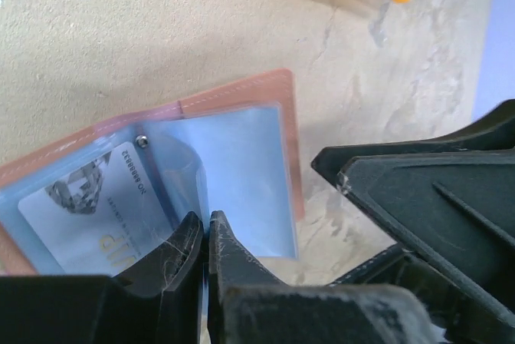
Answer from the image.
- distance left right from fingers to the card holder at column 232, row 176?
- 1.2 cm to the right
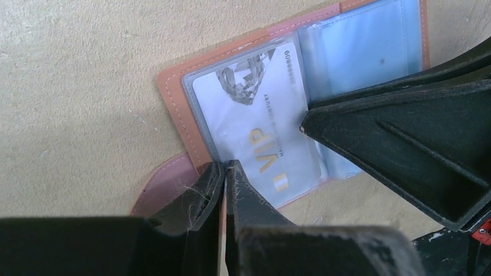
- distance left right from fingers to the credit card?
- 1.5 cm to the right
